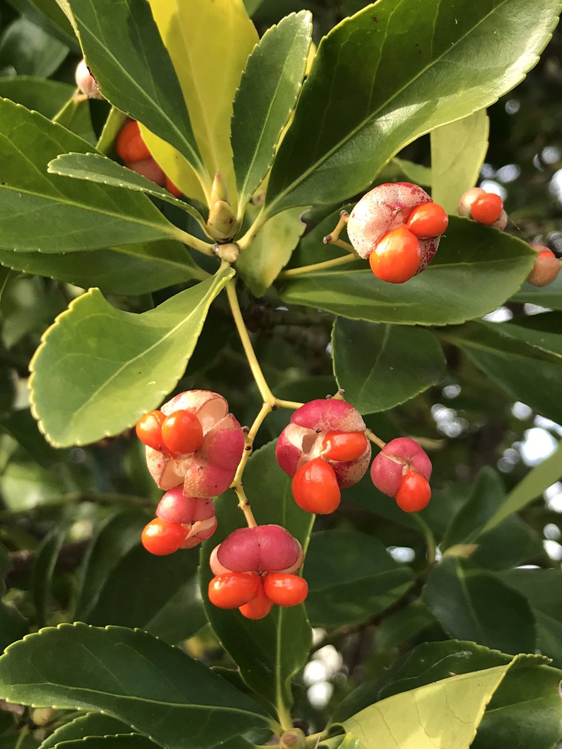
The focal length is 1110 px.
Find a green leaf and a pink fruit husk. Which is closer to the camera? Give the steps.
Green leaf: at (281, 625), depth ≈ 14.1 cm
Pink fruit husk: at (210, 452), depth ≈ 11.0 cm
Comparison: 11.0 < 14.1
Closer to the camera: pink fruit husk
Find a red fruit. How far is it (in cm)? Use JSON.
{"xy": [316, 487], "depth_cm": 10.9}
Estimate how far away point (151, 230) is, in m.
0.126
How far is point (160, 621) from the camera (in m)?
0.166
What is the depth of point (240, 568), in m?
0.113
